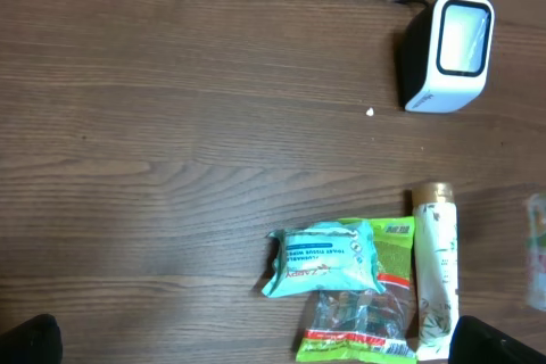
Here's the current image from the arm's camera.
the green packet located at (363, 319) lateral displacement	Right: 13cm.
left or right the teal packet located at (324, 261)	Right.
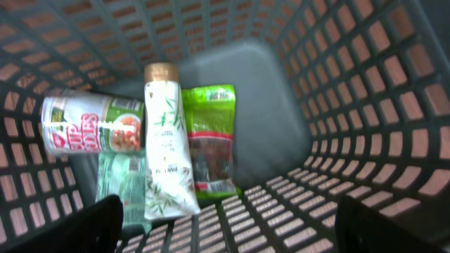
the green packet located at (208, 101) lateral displacement	Left: 3cm.
